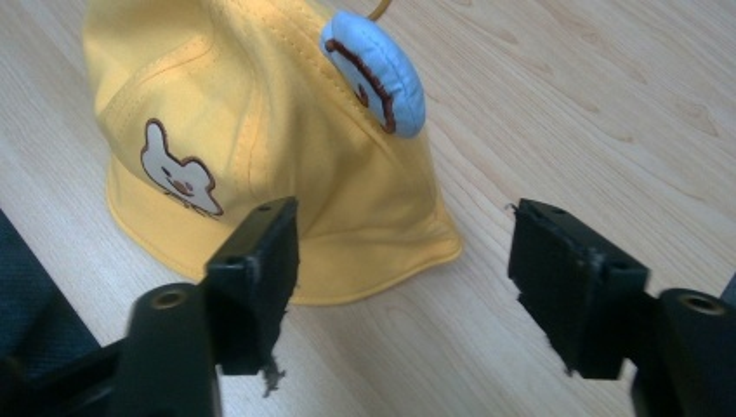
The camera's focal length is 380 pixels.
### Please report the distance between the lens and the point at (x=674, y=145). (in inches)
11.5

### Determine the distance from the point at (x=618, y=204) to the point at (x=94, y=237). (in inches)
13.4

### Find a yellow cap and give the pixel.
(x=261, y=148)

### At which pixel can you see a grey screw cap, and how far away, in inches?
not found

